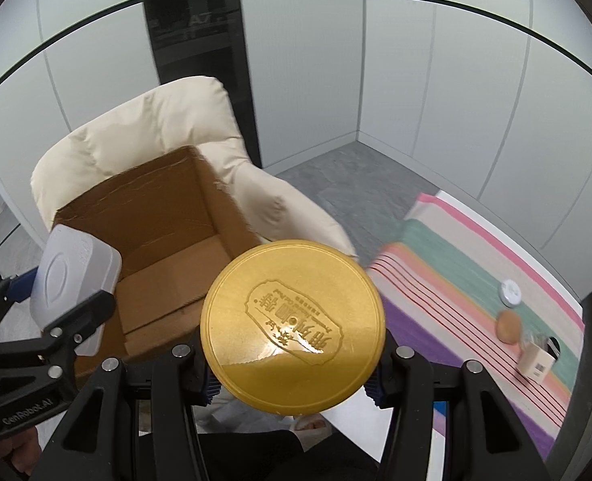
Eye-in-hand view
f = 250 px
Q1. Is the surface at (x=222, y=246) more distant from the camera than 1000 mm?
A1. No.

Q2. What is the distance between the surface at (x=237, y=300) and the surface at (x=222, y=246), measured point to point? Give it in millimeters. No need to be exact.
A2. 439 mm.

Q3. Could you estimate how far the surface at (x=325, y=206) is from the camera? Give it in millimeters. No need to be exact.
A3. 1187 mm.

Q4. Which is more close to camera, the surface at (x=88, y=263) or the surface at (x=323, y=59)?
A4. The surface at (x=88, y=263).

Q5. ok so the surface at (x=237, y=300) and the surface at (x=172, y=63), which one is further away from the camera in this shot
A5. The surface at (x=172, y=63).

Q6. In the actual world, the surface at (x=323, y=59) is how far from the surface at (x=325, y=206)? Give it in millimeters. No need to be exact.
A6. 780 mm.

